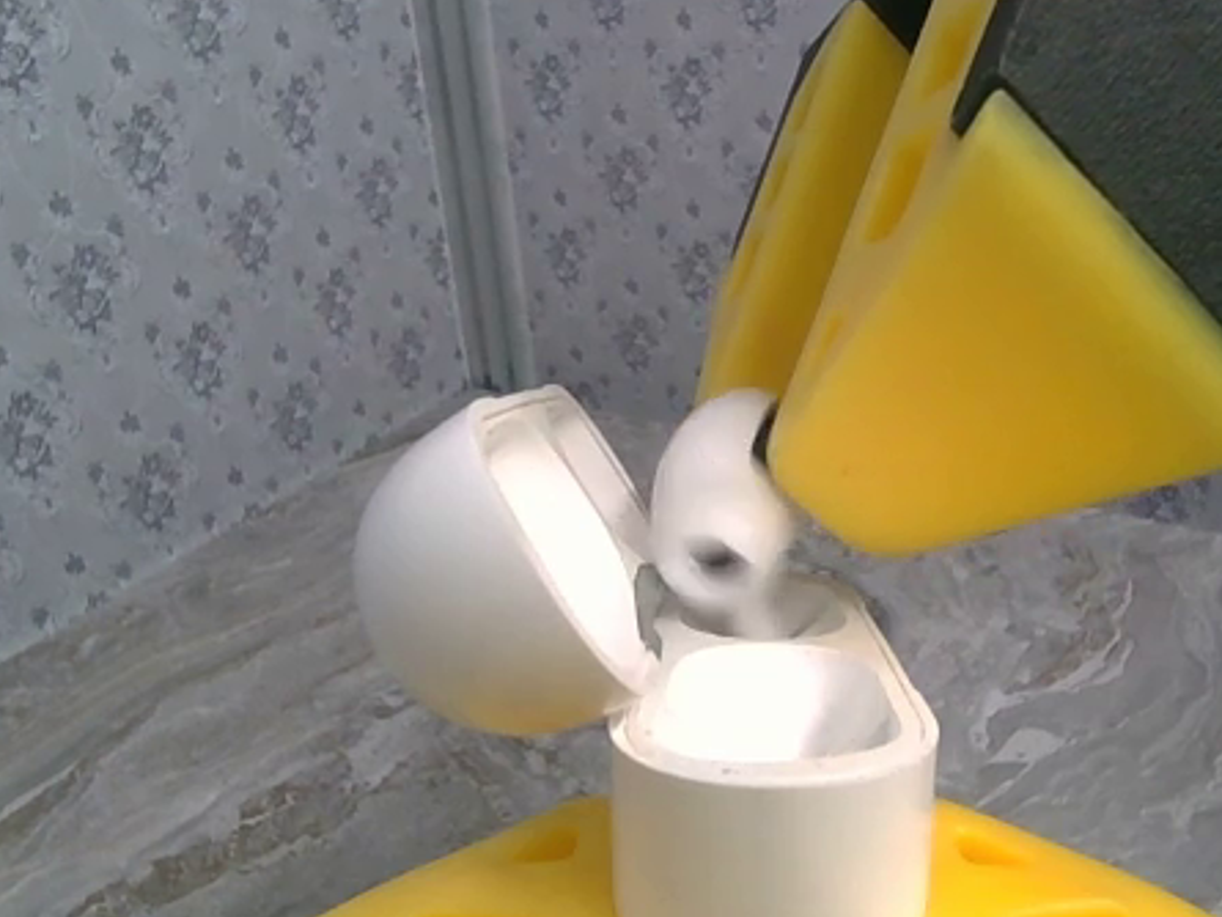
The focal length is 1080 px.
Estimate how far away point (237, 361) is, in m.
0.698
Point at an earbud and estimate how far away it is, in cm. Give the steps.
Location: (718, 517)
Edges: (652, 513), (792, 513)
Apparent size = 792 − 652 = 140 px
Physical size ≈ 1.3 cm
Distance from the camera = focal length × physical size / apparent size = 1080 × 1.3 / 140 = 10.0 cm
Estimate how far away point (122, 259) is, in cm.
61.5
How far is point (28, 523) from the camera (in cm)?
58.9
